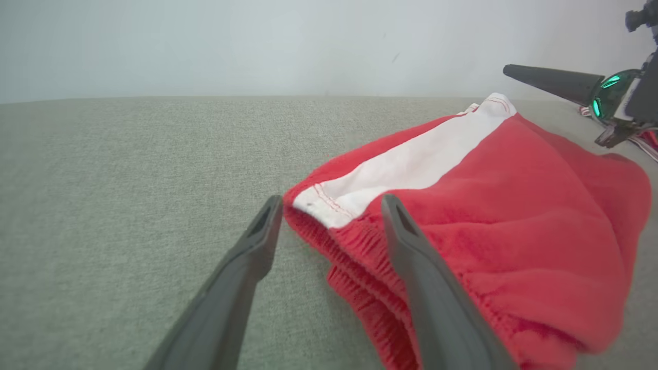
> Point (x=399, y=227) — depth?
9cm.
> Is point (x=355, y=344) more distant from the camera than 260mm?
No.
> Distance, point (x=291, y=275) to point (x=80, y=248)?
11cm.
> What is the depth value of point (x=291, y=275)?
13cm.
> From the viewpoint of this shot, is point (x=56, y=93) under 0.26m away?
No.
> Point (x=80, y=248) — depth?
13cm.
